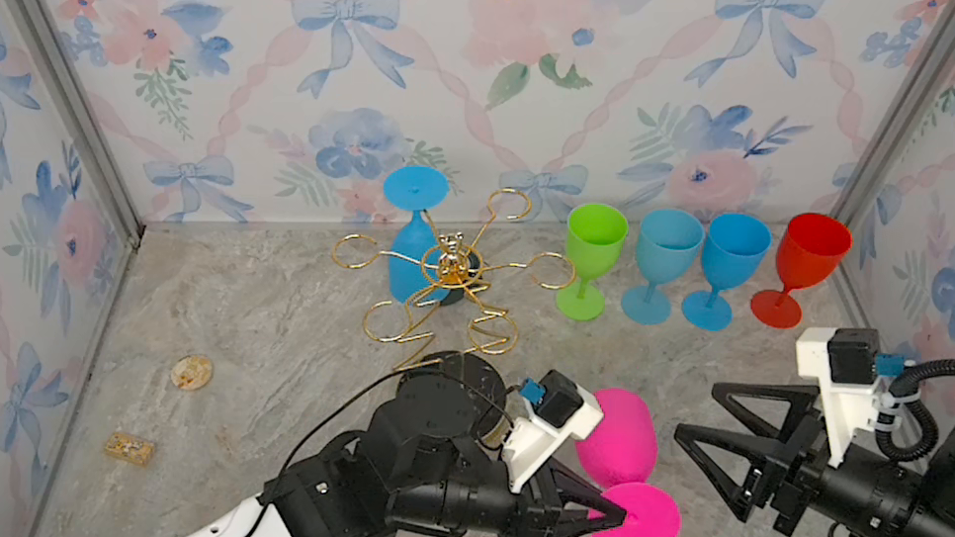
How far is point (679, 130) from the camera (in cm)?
112.7
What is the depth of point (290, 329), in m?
1.107
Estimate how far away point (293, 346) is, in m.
1.090
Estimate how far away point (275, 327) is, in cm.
110.9
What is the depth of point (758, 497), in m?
0.519
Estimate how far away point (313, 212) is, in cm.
124.1
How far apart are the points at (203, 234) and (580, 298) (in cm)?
62.7
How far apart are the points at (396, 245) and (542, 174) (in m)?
0.378
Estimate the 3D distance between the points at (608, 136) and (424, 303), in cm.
49.1
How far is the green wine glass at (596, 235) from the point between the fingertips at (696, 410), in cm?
44.9
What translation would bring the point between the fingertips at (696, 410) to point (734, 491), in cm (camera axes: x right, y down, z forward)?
1.0, 5.2, -5.1
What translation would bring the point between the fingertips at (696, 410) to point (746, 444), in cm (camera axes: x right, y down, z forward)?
1.1, 1.3, -7.3
